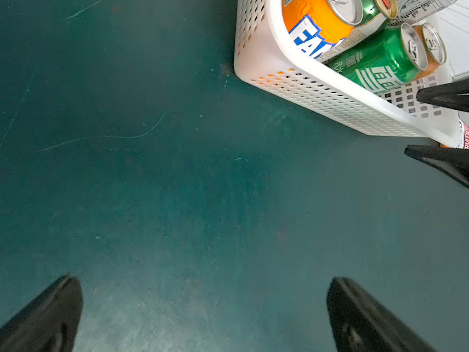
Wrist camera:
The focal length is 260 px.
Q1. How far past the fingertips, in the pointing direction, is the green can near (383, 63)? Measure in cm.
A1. 22.9 cm

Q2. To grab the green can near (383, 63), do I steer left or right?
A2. Right

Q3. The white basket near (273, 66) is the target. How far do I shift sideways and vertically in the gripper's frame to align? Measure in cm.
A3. 6.4 cm to the right and 3.6 cm up

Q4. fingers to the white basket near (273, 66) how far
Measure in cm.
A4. 20.4 cm

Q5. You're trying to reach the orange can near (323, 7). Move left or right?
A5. Right

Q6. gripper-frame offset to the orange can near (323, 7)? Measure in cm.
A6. 9.8 cm to the right, 8.3 cm up and 18.1 cm forward

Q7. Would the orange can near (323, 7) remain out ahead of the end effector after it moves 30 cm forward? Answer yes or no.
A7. No

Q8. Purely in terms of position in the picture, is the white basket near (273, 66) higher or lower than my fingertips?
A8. Higher

